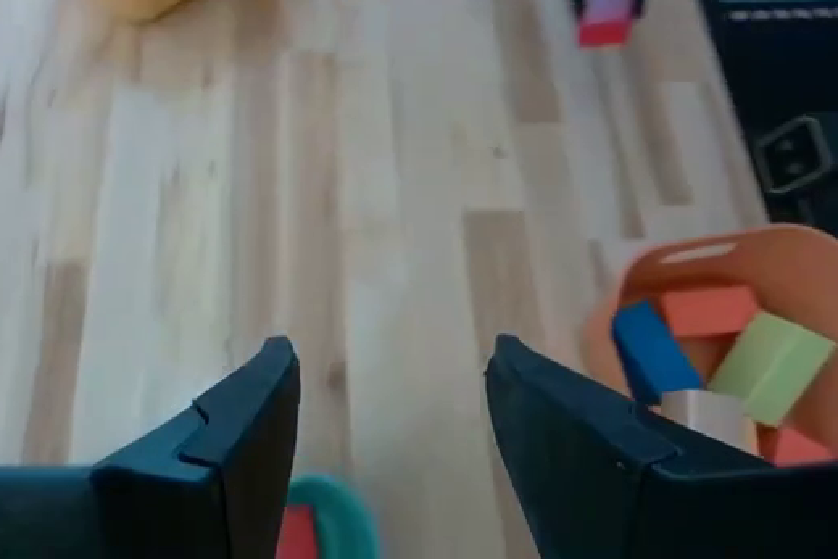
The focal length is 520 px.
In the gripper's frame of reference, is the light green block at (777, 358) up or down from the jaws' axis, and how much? 92 mm down.
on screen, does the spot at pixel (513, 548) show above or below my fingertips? Below.
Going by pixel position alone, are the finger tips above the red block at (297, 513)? Yes.
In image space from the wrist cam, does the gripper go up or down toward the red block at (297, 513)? Down.
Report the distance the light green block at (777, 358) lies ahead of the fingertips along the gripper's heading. 168 mm.
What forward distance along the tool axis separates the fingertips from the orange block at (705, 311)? 205 mm.
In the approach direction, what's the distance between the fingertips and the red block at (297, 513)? 138 mm.
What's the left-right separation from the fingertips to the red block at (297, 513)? 37 mm left.
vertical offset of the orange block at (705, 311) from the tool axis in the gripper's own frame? 79 mm down.
